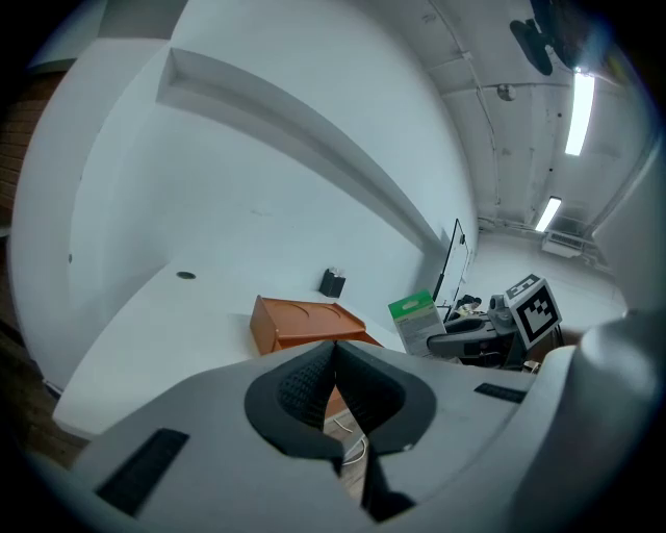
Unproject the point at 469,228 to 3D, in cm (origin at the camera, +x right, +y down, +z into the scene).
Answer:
(297.2, -83.7, 278.5)

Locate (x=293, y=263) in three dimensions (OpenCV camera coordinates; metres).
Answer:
(-0.214, -0.013, 0.810)

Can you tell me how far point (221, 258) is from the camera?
0.590 metres

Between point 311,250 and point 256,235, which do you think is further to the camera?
point 311,250

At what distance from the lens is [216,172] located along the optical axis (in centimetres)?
49.7

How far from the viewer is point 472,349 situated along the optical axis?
0.503 feet

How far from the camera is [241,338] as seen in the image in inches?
12.43

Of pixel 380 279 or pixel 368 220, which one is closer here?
pixel 368 220

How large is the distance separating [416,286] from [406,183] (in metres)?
1.348

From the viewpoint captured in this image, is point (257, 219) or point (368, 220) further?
point (368, 220)

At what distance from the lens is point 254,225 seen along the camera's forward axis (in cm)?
64.8

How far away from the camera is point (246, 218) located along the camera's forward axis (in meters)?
0.618

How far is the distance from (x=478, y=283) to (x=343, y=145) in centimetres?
555.0

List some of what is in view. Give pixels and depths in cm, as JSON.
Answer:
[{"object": "open box", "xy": [302, 323], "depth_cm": 33.5}, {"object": "bandage box", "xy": [415, 318], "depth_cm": 22.9}]

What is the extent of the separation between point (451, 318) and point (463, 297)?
0.925 meters

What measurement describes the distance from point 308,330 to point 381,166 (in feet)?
3.040

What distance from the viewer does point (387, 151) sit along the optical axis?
809mm

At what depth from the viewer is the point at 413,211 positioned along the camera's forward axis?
1.220 m
